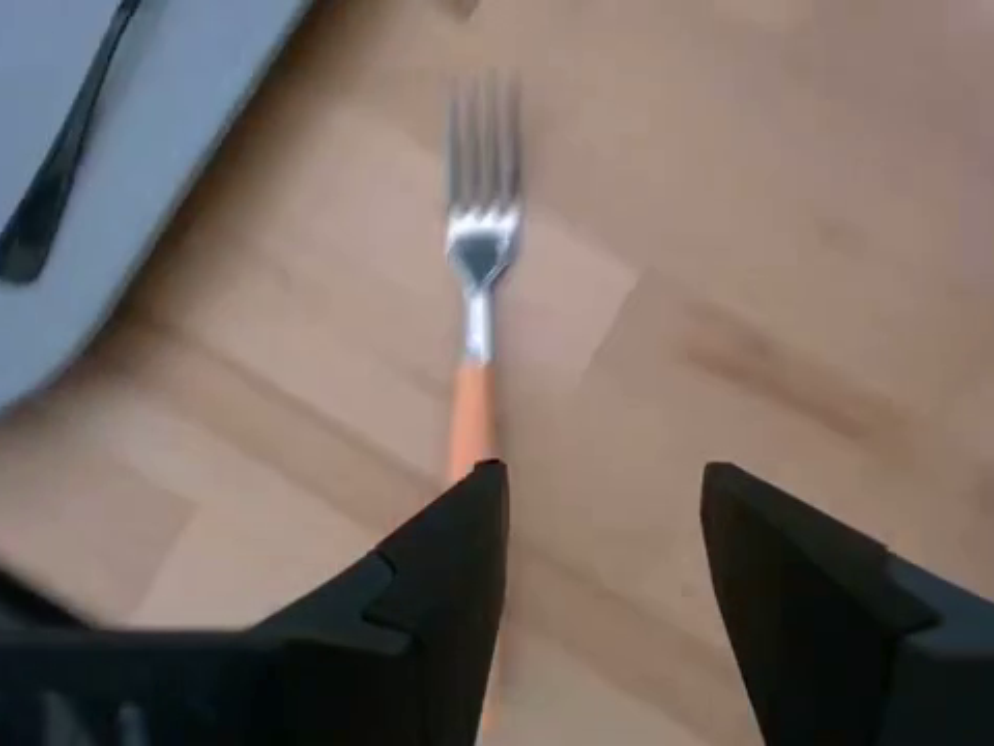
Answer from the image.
Which way must you shift to be aligned with the dark spoon: left or right?
Options: left | right

left

Approach-axis distance from fingertips to the dark spoon, please.
Options: 0.126 m | 0.075 m | 0.213 m

0.126 m

Should you shift left or right to be lined up with the fork at (x=481, y=106)?
Options: right | left

left

Determine the axial distance between the fingertips and the fork at (x=481, y=106).
Options: 0.213 m | 0.152 m | 0.108 m

0.152 m

